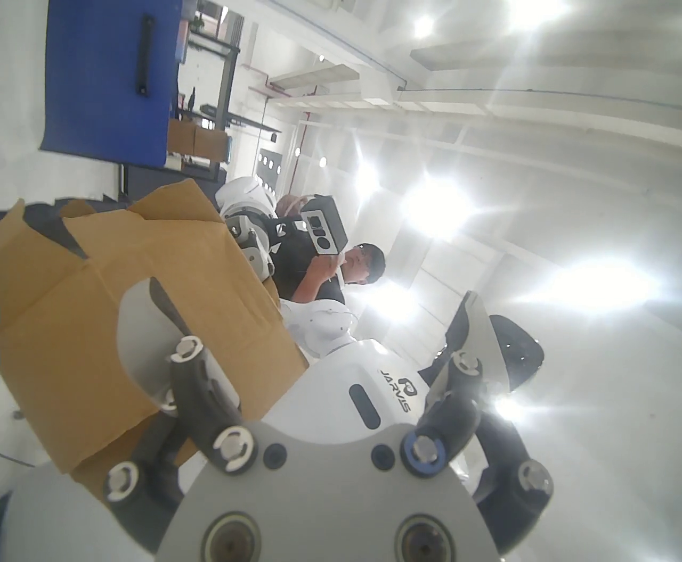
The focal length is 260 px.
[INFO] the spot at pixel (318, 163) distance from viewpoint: 7.36 m.
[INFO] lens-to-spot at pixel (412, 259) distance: 5.34 m.
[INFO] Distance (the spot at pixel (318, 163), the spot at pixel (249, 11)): 3.58 m.
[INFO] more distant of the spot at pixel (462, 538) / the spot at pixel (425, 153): The spot at pixel (425, 153).
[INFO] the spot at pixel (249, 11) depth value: 4.37 m.
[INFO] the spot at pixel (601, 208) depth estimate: 3.05 m.
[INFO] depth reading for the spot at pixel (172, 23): 0.44 m.
